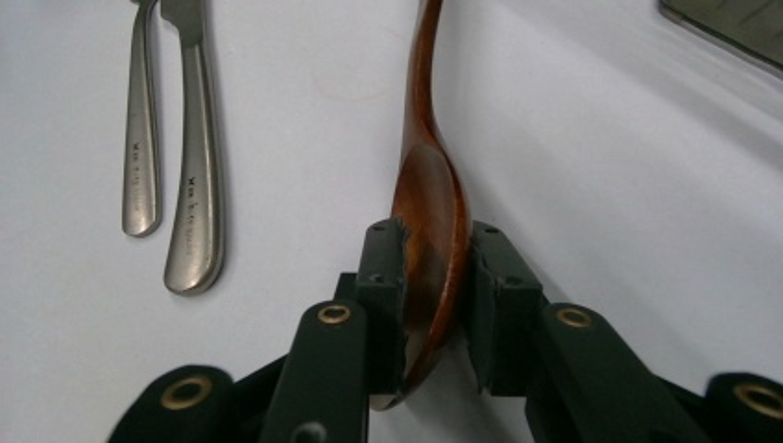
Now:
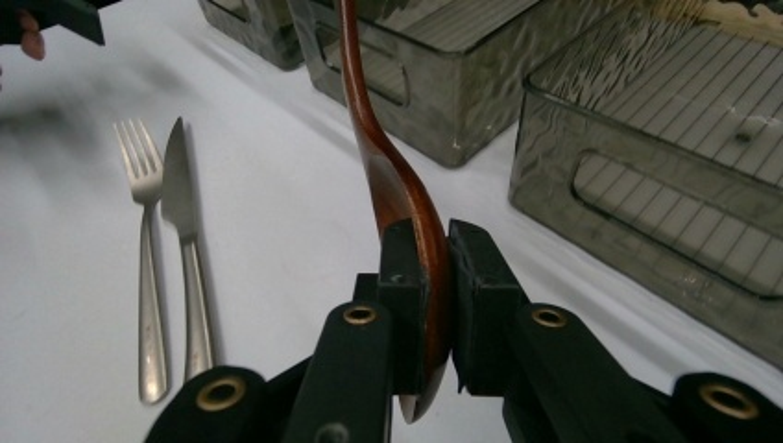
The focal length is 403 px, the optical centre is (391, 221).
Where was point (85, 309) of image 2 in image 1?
[65, 120]
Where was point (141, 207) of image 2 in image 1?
[136, 5]
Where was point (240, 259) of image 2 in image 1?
[258, 69]
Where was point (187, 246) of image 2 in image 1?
[189, 49]
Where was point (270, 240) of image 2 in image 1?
[298, 48]
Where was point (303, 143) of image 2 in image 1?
out of view
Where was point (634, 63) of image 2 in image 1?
out of view
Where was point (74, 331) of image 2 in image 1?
[52, 145]
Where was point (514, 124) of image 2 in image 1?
out of view
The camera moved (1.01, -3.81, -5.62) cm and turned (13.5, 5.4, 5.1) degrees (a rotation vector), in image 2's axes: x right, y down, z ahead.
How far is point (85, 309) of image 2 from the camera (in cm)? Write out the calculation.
Same point in image 1: (65, 120)
Lens distortion: small
Corrected for the turn = (65, 120) rotated by (-13.5, -5.4, -5.1) degrees = (2, 245)
Parallax in x = 2 - 85 = -83 px
Pixels from centre = 2 - 391 = -389 px
Depth = (focal length × move right - pixels from centre × move ahead) / parallax = (403 × 1.01 - (-389) × (-5.62)) / (-83) = (407.03 - 2186.18) / (-83) = -1779.15 / (-83) = 21.4 cm
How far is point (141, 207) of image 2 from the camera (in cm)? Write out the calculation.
Same point in image 1: (136, 5)
Lens distortion: small
Corrected for the turn = (136, 5) rotated by (-13.5, -5.4, -5.1) degrees = (91, 129)
Parallax in y = 129 - 207 = -78 px
Pixels from centre = 129 - 221 = -92 px
Depth = (focal length × move down - pixels from centre × move ahead) / parallax = (403 × (-3.81) - (-92) × (-5.62)) / (-78) = (-1535.43 - 517.04) / (-78) = -2052.47 / (-78) = 26.3 cm
